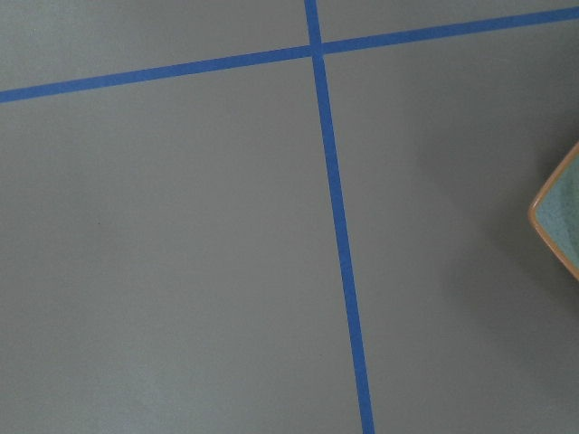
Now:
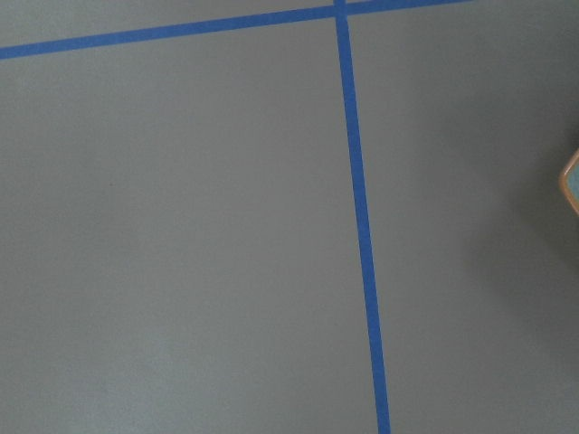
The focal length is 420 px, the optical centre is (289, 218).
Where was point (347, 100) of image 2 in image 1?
[326, 136]
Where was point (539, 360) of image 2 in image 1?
[521, 384]
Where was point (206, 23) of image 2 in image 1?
[188, 66]
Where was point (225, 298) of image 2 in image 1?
[212, 331]
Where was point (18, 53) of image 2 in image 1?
[7, 98]
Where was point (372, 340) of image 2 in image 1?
[357, 369]
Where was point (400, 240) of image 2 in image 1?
[381, 269]
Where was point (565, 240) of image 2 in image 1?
[542, 266]
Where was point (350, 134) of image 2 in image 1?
[329, 168]
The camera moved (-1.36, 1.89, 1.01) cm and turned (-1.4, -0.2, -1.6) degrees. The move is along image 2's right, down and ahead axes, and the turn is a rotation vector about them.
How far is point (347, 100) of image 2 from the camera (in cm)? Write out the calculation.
Match in image 1: (326, 136)
Lens distortion: small
Corrected for the turn = (326, 136) rotated by (1.4, 0.2, 1.6) degrees = (330, 126)
Disparity in y = 126 − 100 = 26 px
Pixels from centre = 126 − 218 = -92 px
Depth = (focal length × move down − pixels from centre × move ahead) / disparity = (420 × 1.89 − (-92) × 1.01) / 26 = (793.8 − (-92.92)) / 26 = 886.72 / 26 = 34.1 cm
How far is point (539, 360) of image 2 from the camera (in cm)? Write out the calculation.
Match in image 1: (521, 384)
Lens distortion: small
Corrected for the turn = (521, 384) rotated by (1.4, 0.2, 1.6) degrees = (516, 379)
Disparity in x = 516 − 539 = -23 px
Pixels from centre = 516 − 289 = 227 px
Depth = (focal length × move right − pixels from centre × move ahead) / disparity = (420 × (-1.36) − 227 × 1.01) / (-23) = (-571.2 − 229.27) / (-23) = -800.47 / (-23) = 34.8 cm
